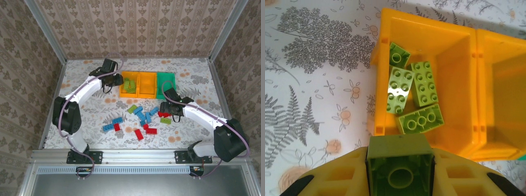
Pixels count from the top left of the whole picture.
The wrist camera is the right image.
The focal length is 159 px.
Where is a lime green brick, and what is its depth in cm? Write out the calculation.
Pixel: (400, 157)
Edge pixels: (366, 165), (434, 165)
Apparent span = 434 - 366 = 68 px
True span ≈ 3.0 cm
Depth = focal length * true span / apparent span = 159 * 3.0 / 68 = 7.0 cm
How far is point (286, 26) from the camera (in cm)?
20.5
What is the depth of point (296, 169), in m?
0.20
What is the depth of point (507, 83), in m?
0.27
